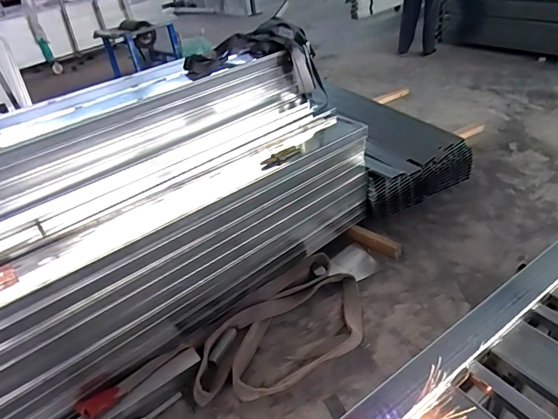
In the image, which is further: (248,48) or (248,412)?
(248,48)

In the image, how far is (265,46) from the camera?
200.8cm

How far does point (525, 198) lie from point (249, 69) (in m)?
1.83

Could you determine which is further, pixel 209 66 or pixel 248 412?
pixel 209 66

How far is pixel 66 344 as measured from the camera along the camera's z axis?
1362mm

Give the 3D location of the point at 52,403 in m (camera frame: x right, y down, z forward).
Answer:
(-0.801, 0.685, 1.406)

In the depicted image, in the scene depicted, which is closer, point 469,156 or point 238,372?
point 238,372

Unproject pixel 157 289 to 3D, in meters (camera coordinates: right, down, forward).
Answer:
(-0.461, 0.304, 1.515)

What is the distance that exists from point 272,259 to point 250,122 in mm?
680

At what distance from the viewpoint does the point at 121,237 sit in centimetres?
149.4

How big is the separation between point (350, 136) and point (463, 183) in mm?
1105

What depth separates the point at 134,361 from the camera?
157.1cm

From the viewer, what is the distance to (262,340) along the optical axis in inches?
68.65

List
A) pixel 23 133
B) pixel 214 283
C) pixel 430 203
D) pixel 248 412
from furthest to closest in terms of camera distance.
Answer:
1. pixel 430 203
2. pixel 23 133
3. pixel 214 283
4. pixel 248 412

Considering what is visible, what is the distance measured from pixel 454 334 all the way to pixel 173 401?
1.30 metres

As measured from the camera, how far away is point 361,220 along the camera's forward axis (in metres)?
2.22

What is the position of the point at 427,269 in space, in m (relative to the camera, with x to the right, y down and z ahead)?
(0.750, 0.304, 2.000)

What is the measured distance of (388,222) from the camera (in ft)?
7.59

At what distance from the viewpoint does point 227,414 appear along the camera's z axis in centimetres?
147.9

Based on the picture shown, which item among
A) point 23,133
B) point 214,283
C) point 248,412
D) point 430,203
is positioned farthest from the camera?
point 430,203

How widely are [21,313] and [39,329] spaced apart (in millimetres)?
92

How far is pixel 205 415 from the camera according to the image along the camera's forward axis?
1490 mm

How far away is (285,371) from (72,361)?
2.576 ft
